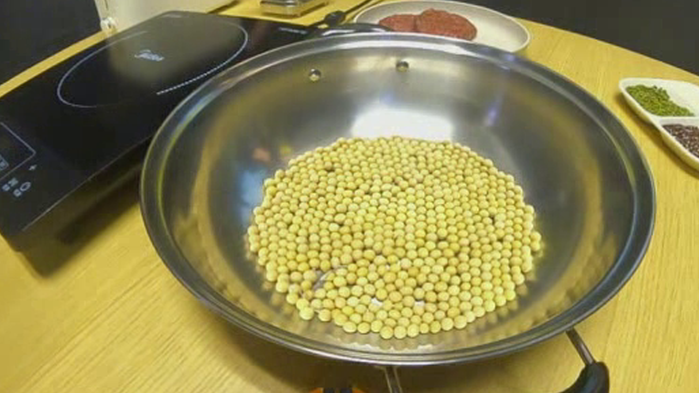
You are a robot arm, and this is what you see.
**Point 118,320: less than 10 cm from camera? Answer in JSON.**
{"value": false}

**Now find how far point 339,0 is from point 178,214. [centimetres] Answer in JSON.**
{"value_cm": 55.4}

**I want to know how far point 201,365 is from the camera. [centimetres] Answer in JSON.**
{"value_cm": 19.7}

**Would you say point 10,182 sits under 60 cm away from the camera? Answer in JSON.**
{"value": true}

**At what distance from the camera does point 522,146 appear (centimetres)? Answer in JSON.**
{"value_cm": 27.6}

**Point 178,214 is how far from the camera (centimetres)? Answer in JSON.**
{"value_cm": 20.7}

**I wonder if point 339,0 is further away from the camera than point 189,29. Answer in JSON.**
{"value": true}

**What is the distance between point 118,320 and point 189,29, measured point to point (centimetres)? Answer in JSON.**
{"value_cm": 34.9}

